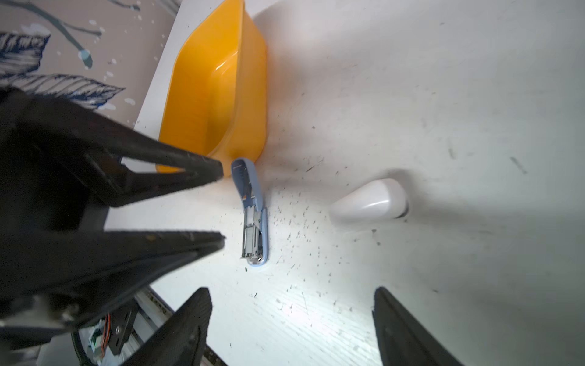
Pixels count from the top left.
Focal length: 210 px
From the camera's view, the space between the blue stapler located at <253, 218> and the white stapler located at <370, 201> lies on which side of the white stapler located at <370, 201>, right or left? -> Left
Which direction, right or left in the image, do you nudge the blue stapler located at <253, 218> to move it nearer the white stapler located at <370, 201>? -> Right
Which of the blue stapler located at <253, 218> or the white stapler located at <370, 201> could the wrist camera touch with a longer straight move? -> The blue stapler
